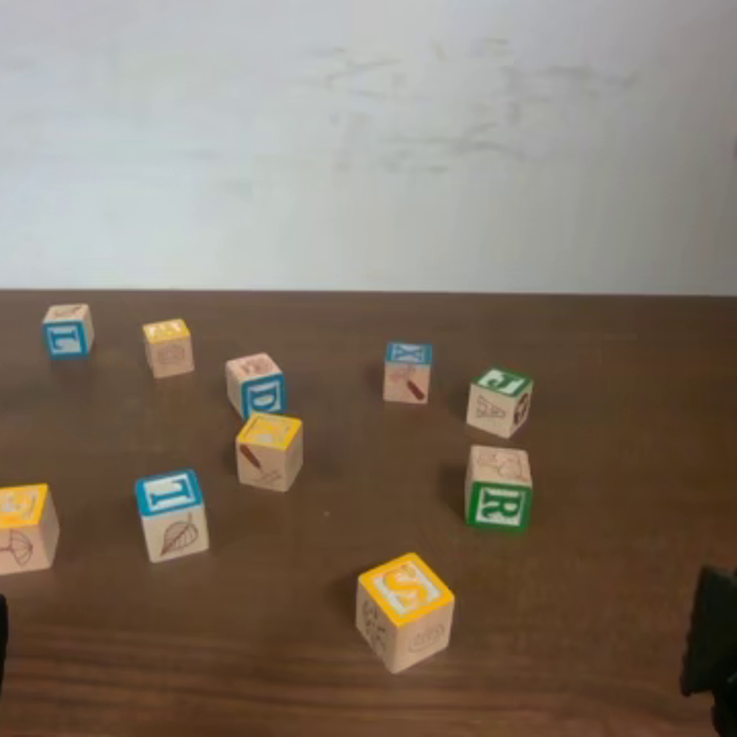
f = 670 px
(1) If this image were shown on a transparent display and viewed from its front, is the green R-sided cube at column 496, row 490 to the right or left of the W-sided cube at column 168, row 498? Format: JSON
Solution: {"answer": "right"}
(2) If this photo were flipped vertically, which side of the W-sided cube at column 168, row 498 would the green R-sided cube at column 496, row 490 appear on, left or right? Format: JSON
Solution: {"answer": "right"}
